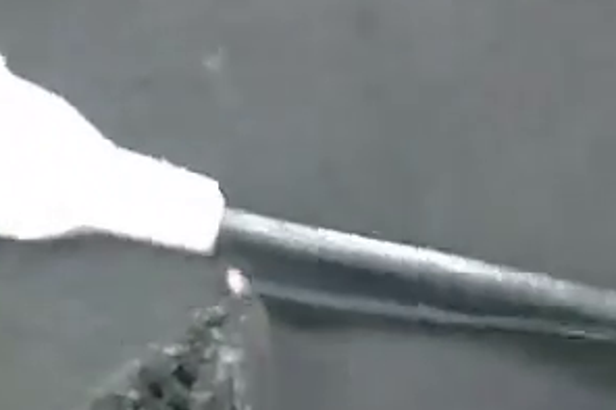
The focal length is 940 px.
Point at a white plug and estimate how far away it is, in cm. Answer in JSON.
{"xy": [21, 169], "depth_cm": 13.9}
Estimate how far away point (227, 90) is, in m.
0.149
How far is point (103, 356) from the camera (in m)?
0.143
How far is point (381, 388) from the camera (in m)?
0.157
